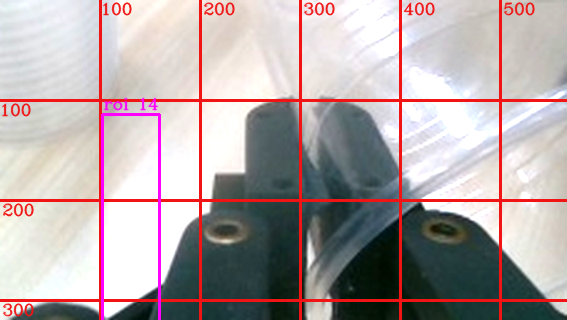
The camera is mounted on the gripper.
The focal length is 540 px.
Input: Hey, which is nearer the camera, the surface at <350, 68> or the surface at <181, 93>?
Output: The surface at <350, 68>.
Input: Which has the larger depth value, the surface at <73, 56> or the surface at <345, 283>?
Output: The surface at <73, 56>.
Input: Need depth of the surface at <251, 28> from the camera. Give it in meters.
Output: 0.240 metres.
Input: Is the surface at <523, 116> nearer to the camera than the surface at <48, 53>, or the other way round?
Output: The surface at <523, 116>.
